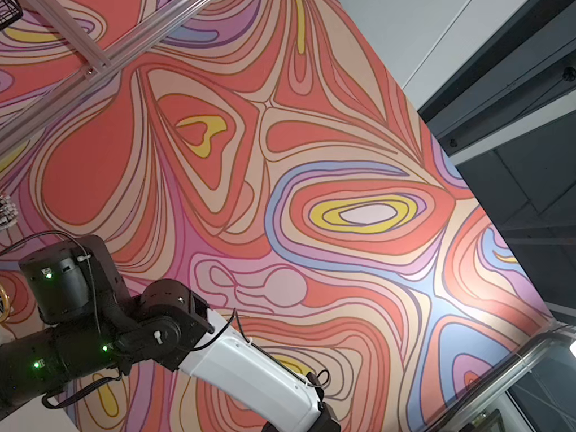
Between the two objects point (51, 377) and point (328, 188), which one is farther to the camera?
point (328, 188)

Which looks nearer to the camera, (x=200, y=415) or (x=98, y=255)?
(x=98, y=255)

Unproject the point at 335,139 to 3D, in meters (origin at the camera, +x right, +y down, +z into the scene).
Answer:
(0.105, -0.153, 0.830)

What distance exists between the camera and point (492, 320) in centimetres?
81.6

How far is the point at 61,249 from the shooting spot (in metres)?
0.35

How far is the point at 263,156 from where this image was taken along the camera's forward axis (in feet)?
2.72

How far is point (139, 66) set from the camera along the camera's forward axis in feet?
2.79

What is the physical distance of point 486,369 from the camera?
81.4cm

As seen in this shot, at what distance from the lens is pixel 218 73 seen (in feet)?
2.78

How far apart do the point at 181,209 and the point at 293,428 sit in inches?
20.07

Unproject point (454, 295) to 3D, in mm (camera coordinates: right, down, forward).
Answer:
(371, 165, 814)

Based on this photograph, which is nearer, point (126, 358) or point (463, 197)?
point (126, 358)

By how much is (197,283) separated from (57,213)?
12.91 inches

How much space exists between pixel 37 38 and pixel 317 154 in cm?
54.6

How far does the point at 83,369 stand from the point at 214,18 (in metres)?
0.73

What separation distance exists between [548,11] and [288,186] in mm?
2271

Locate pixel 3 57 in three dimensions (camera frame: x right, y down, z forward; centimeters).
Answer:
(-49.0, -25.4, 69.1)

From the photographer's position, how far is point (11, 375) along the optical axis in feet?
1.15

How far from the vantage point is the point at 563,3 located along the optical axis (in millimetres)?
2105

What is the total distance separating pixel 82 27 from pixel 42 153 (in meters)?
0.26

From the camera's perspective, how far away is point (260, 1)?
0.86 metres
